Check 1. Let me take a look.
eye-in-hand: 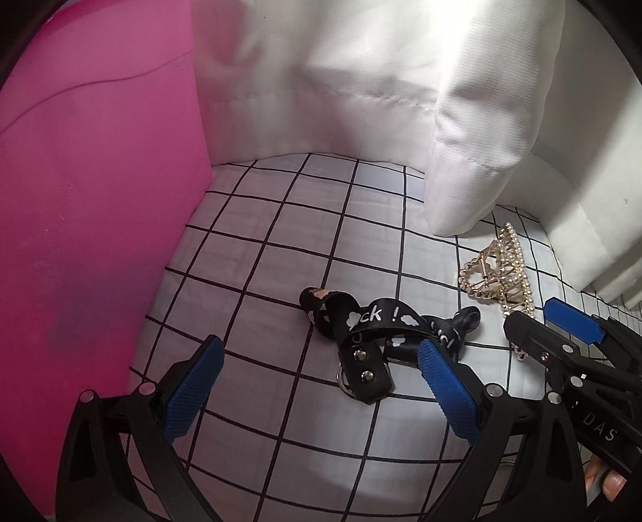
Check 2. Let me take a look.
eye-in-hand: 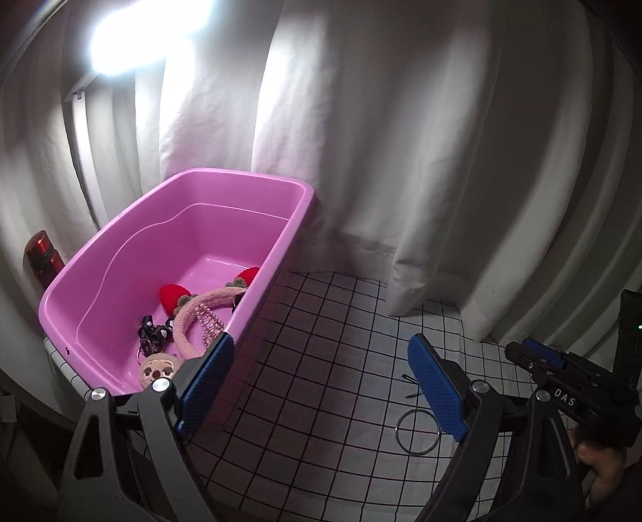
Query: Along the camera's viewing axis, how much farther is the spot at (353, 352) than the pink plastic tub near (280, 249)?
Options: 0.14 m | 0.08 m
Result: 0.14 m
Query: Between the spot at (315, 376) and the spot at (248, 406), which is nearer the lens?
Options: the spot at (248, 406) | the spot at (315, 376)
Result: the spot at (248, 406)
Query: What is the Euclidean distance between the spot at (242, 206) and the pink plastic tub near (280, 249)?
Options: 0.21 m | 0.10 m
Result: 0.21 m
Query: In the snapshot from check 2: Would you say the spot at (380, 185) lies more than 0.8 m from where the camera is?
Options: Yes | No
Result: No
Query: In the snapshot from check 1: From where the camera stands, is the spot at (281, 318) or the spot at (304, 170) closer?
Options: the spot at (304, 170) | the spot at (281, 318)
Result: the spot at (281, 318)
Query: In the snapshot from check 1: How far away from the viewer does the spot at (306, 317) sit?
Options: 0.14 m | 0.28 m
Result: 0.14 m
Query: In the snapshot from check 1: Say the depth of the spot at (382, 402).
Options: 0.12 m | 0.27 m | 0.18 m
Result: 0.12 m
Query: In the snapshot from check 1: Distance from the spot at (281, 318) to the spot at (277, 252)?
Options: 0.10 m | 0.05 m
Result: 0.05 m
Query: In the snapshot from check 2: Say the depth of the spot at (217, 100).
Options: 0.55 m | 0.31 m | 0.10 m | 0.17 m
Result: 0.31 m
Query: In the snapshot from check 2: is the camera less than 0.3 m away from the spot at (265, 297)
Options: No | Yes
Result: Yes
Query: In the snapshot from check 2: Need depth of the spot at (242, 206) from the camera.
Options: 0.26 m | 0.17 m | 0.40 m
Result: 0.40 m
